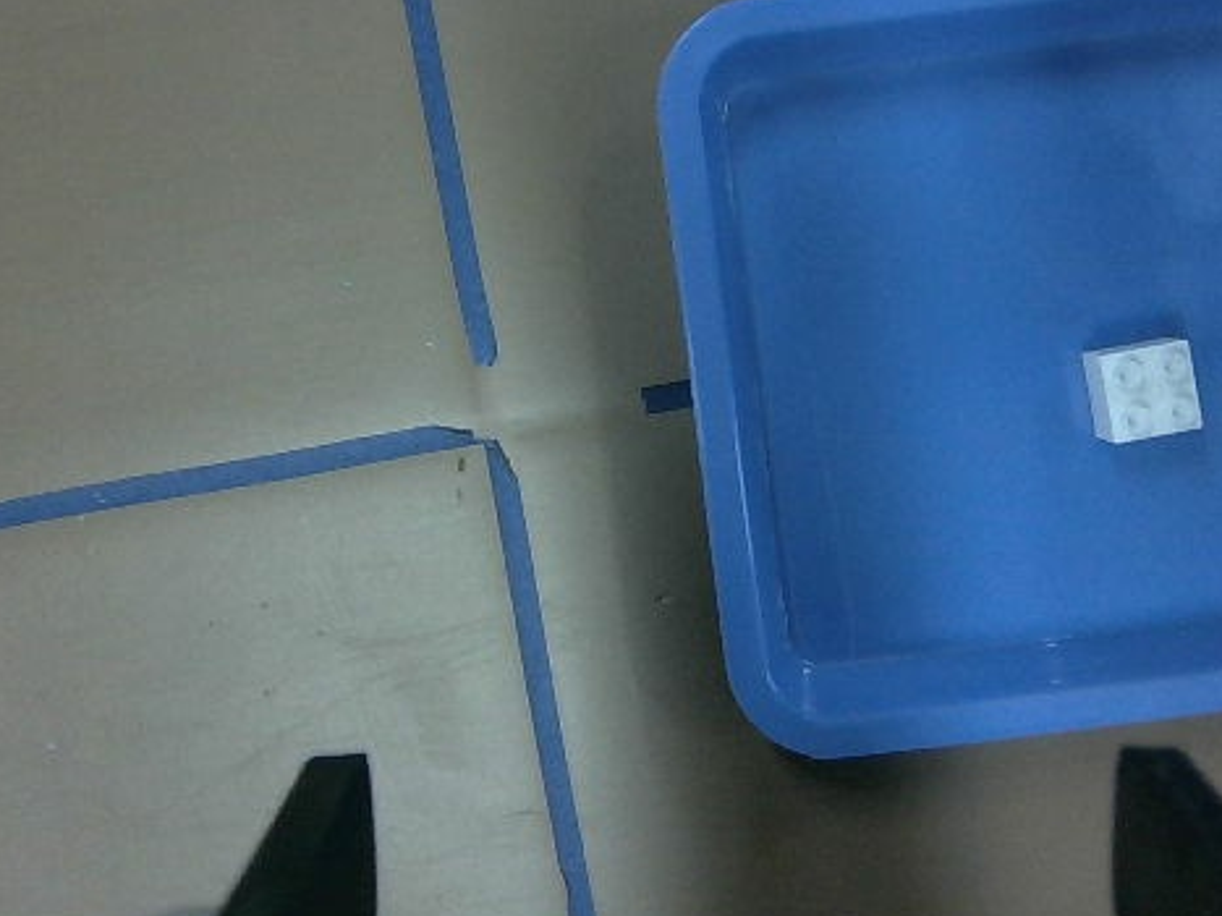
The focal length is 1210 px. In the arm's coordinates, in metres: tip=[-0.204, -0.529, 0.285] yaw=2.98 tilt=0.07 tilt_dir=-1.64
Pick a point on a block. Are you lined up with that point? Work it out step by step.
Block: pixel (1139, 383)
Going straight down, the gripper lands at: (698, 470)
Offset right in the picture ~ 0.157 m
Offset up in the picture ~ 0.028 m
Picture right, in the arm's axes = (cos(yaw), sin(yaw)) = (cos(2.98), sin(2.98)) = (-0.987, 0.161)
Picture up, in the arm's axes = (-sin(yaw), cos(yaw)) = (-0.161, -0.987)
Move = offset right * picture right + offset up * picture up = 0.157 * (-0.987, 0.161) + 0.028 * (-0.161, -0.987) = (-0.159, -0.002) m
Target = tip + move = (-0.204, -0.529) + (-0.159, -0.002) = (-0.363, -0.531) m
Distance to move = sqrt((-0.159)**2 + (-0.002)**2) = 0.159 m
Lined up (within 0.02 m)? 0.159 >= 0.02, so no
